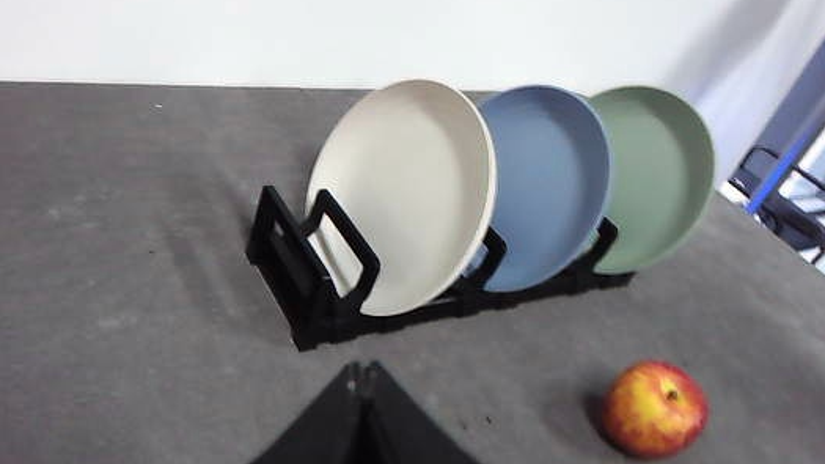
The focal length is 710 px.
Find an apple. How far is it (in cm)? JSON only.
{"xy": [656, 405], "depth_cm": 54.7}
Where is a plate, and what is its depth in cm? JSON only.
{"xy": [407, 162], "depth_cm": 62.0}
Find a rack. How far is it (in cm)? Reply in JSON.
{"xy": [321, 315], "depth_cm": 55.4}
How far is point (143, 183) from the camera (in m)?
0.680
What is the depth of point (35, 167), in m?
0.651
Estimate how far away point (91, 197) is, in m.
0.642
